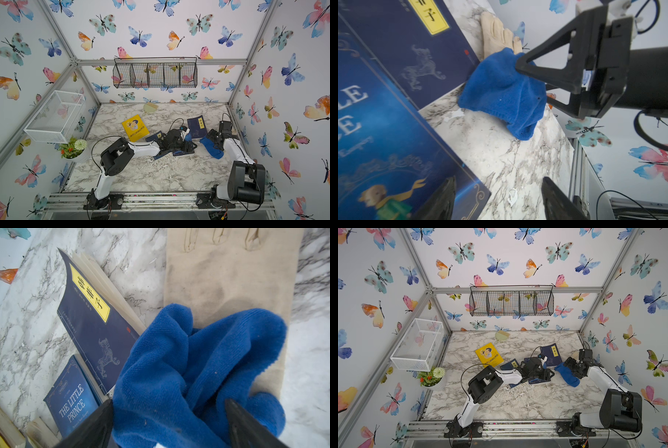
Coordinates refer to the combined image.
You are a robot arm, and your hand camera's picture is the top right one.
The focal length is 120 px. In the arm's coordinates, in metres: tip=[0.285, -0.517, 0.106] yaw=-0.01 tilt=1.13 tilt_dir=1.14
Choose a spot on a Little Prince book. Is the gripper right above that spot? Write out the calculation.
Little Prince book: at (365, 124)
Spot straight below the gripper: (462, 182)
Gap right in the image: about -0.090 m
Gap up in the image: about 0.040 m
Image right, in the arm's axes = (cos(yaw), sin(yaw)) = (cos(-0.01), sin(-0.01)) = (1.000, -0.010)
Image up, in the arm's axes = (-sin(yaw), cos(yaw)) = (0.010, 1.000)
Move = gap right * image right + gap up * image up = -0.090 * (1.000, -0.010) + 0.040 * (0.010, 1.000) = (-0.090, 0.041) m
New position = tip + move = (0.285, -0.517) + (-0.090, 0.041) = (0.195, -0.476) m
Length of the move = sqrt((-0.090)^2 + 0.041^2) = 0.099 m
Lined up (within 0.02 m)? 0.099 >= 0.02, so no
